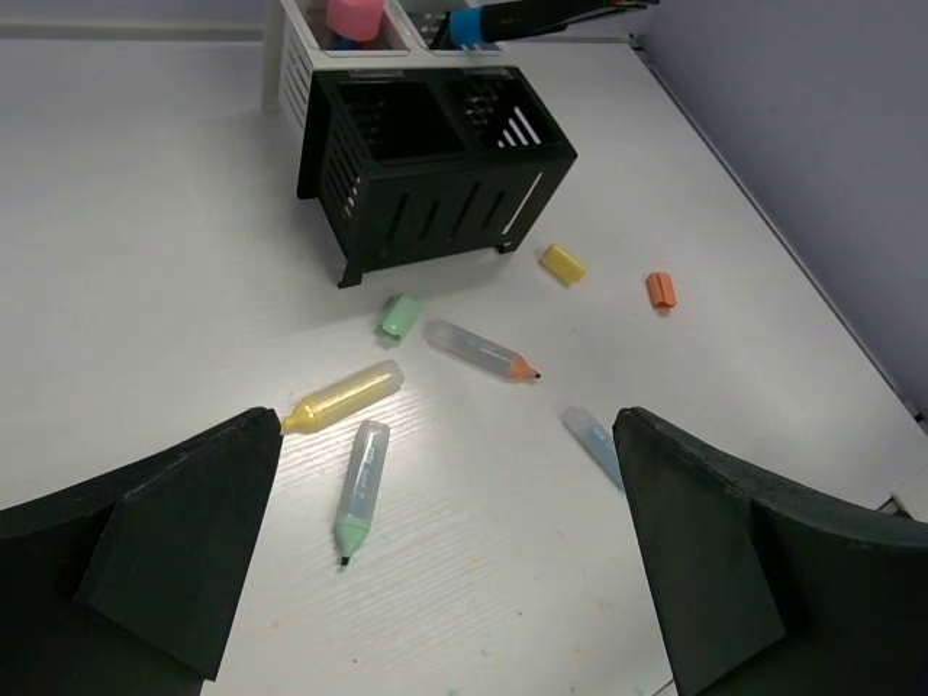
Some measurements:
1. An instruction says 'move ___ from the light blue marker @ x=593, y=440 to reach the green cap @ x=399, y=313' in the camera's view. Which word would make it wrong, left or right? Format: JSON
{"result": "right"}
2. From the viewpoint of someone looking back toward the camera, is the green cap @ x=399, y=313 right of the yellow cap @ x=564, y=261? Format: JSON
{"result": "yes"}
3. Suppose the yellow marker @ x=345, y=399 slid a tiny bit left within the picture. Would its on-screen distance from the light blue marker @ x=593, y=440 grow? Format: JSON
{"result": "yes"}
